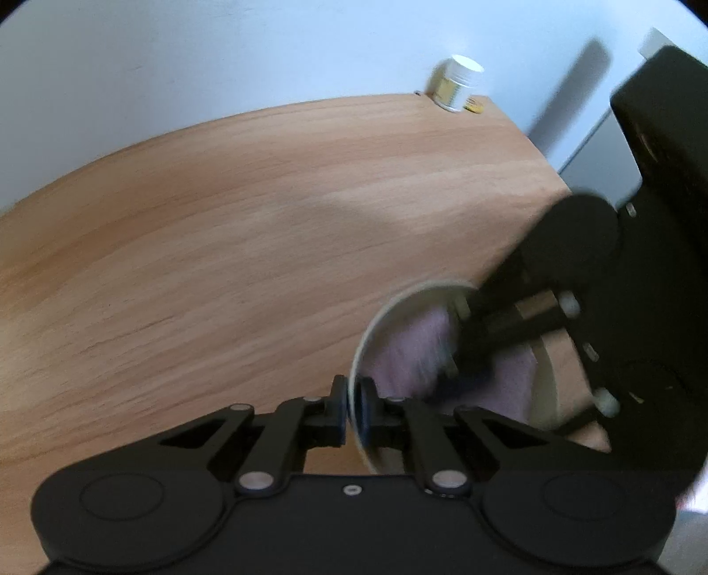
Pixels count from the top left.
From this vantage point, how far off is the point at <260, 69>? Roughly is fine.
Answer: 252 mm.
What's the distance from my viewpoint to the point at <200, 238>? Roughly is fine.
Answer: 224 mm.
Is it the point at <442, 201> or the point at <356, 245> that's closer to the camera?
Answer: The point at <356, 245>.
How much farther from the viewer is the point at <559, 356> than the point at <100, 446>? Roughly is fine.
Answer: 105 mm.
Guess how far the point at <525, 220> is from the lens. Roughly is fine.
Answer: 312 mm.
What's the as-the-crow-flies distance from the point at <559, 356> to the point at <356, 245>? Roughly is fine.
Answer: 203 mm.
